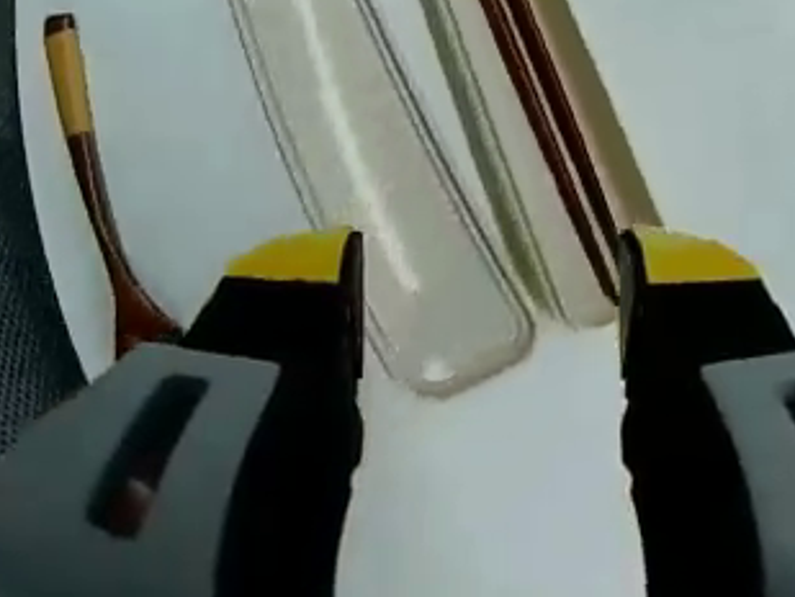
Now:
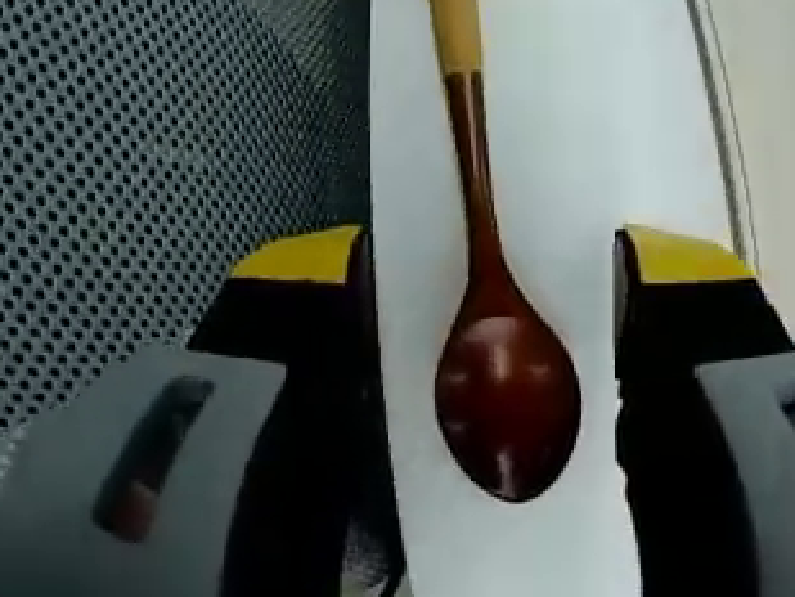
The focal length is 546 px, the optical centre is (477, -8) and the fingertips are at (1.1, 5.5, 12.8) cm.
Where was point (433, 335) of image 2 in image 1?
[105, 348]
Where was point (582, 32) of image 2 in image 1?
[162, 86]
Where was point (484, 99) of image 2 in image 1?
[98, 152]
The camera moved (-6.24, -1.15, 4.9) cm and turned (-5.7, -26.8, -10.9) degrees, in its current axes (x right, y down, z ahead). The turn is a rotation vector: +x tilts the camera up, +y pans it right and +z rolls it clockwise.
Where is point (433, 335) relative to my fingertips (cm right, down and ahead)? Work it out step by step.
Match in image 1: (105, 348)
Lens distortion: too large to triangulate
Estimated depth ≈ 13.5 cm
Right of the camera ≈ -1.3 cm
Down from the camera ≈ 10.0 cm
Offset = (right, down, depth) − fingertips = (-1.3, 10.0, 13.5) − (1.1, 5.5, 12.8) = (-2.4, 4.5, 0.7) cm
Would the fingertips close on that exact spot? no
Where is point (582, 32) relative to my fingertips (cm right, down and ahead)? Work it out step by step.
Match in image 1: (162, 86)
Lens distortion: too large to triangulate
Estimated depth ≈ 17.1 cm
Right of the camera = (x − centre x) × depth ÷ focal length = (582 − 477) × 17.1 ÷ 546 = 3.3 cm
Down from the camera = (y − centre y) × depth ÷ focal length = (32 − (-8)) × 17.1 ÷ 546 = 1.3 cm
Offset = (right, down, depth) − fingertips = (3.3, 1.3, 17.1) − (1.1, 5.5, 12.8) = (2.2, -4.2, 4.3) cm
Would the fingertips close on that exact spot? no
